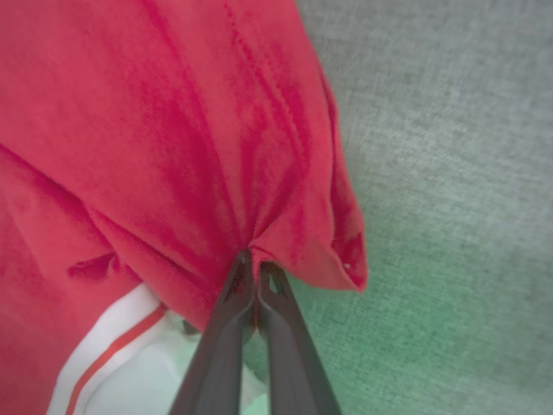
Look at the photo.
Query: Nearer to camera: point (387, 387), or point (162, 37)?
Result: Point (162, 37).
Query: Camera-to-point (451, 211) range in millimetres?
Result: 87 mm.
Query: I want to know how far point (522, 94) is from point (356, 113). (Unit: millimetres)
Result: 43 mm.
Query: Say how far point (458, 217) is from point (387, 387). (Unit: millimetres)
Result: 64 mm.
